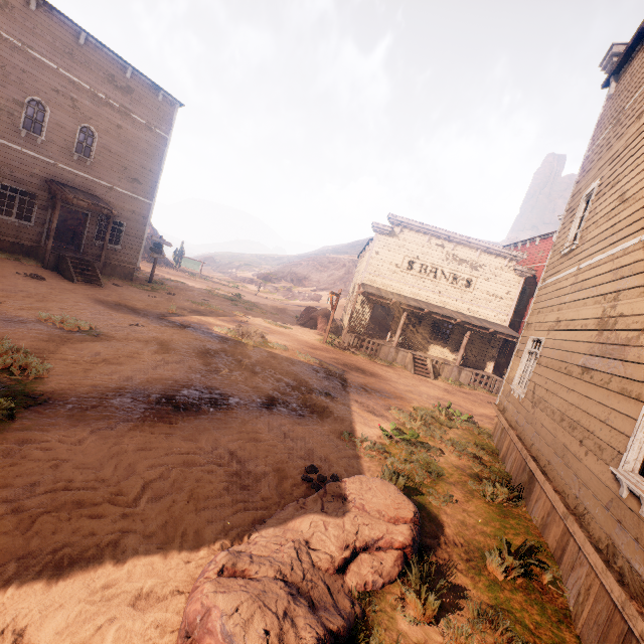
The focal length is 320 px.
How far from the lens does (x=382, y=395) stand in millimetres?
11398

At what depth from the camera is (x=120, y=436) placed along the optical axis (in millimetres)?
4707

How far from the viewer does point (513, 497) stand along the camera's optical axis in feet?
20.0

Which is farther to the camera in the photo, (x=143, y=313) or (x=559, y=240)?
(x=143, y=313)

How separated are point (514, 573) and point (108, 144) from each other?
22673mm

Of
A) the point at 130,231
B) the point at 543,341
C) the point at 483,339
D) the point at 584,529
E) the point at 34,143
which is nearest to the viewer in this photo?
the point at 584,529

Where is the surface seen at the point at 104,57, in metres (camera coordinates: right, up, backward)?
(-10.71, 12.99, -15.84)

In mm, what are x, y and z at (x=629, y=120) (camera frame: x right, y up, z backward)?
(6776, 4447, -7098)

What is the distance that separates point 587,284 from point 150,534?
8176mm

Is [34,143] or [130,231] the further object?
[130,231]

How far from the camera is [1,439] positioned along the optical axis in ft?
12.9

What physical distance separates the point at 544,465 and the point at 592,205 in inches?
245

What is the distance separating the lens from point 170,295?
19500mm

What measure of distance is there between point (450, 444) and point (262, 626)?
698 cm

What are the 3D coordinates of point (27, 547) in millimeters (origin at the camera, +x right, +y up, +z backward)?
(-2555, -1961, -2795)

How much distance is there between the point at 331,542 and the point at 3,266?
1632cm

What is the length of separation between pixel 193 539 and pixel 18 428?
2907mm

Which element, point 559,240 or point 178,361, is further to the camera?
point 559,240

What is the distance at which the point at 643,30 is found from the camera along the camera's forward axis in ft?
25.4

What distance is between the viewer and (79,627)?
2355mm

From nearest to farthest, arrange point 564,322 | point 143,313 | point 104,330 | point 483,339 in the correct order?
point 564,322, point 104,330, point 143,313, point 483,339

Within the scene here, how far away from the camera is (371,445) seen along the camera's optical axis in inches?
264

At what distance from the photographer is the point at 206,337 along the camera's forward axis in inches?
462
